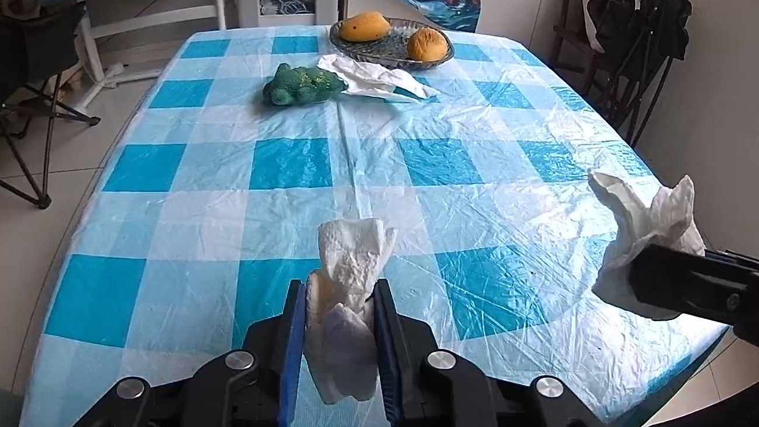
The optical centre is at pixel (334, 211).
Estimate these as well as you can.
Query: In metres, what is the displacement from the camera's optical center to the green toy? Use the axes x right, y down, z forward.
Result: (-0.035, -0.096, 0.289)
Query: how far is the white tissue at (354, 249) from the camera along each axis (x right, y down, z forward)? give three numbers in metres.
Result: (0.007, 0.017, 0.128)
